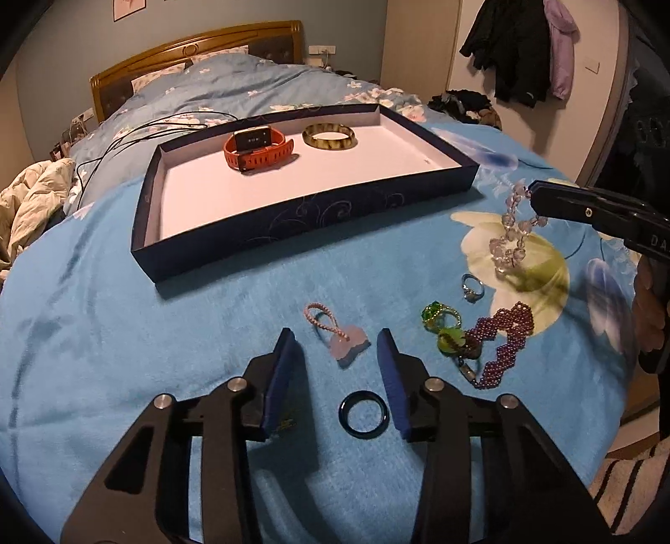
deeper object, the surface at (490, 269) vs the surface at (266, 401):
the surface at (490, 269)
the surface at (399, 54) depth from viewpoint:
66 inches
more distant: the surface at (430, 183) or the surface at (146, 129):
the surface at (146, 129)
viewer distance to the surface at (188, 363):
4 inches
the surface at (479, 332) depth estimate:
5 inches
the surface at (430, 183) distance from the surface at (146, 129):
27 inches
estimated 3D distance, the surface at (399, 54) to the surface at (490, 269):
100 inches
